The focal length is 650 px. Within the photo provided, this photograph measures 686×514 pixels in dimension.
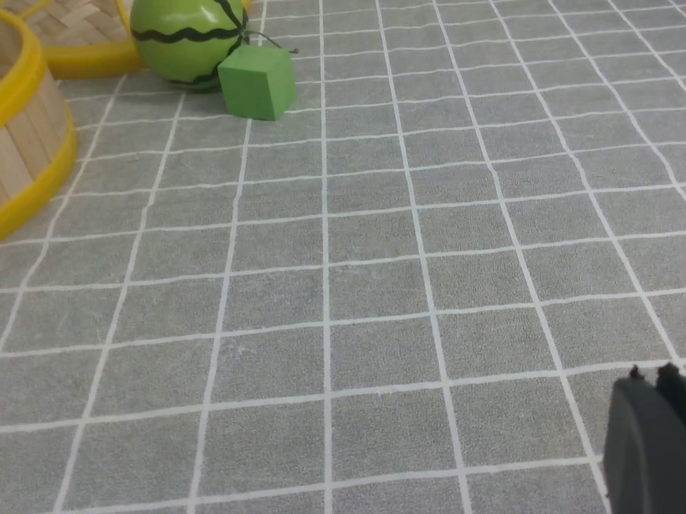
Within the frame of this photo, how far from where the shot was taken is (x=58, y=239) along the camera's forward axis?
359mm

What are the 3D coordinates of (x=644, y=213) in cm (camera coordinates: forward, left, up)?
(33.2, -15.9, 2.3)

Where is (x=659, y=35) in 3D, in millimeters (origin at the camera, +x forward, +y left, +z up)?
(482, -241, 169)

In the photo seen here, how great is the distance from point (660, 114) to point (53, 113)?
0.370 meters

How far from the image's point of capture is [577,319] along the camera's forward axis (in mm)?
283

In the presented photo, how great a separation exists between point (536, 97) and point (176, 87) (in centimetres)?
25.4

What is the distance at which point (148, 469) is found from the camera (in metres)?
0.249

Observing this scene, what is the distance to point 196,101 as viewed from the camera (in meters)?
0.463

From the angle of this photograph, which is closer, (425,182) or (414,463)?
(414,463)

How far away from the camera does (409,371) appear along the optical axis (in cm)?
27.1

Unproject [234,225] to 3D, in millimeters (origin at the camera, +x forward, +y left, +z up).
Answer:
(356, 58, 17)

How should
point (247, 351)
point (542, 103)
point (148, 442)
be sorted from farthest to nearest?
point (542, 103), point (247, 351), point (148, 442)

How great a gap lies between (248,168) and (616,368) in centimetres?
23.9

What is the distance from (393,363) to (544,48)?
12.53 inches

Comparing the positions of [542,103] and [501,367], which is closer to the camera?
[501,367]

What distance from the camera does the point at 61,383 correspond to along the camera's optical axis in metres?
0.285

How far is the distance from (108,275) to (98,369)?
60mm

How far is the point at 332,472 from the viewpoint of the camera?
0.787 ft

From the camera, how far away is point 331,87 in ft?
1.528

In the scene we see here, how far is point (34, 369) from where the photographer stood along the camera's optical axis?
0.959ft

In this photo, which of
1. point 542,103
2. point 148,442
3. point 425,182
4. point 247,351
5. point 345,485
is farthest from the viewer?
point 542,103

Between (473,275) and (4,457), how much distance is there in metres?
0.210

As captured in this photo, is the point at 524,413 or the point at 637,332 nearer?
the point at 524,413
